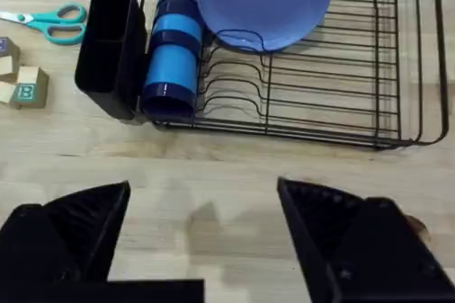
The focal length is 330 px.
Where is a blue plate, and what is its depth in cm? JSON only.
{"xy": [260, 25], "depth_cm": 49.8}
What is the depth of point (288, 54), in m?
0.533
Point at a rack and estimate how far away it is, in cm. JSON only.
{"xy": [350, 89], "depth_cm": 51.6}
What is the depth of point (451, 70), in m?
0.515
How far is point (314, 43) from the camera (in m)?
0.538
